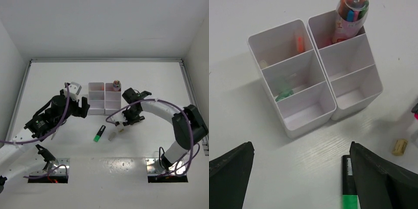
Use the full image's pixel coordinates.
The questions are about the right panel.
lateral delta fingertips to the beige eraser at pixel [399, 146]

right by 18.2 cm

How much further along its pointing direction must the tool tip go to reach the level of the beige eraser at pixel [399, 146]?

12.9 cm

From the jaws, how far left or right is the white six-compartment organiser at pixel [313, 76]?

right by 1.5 cm

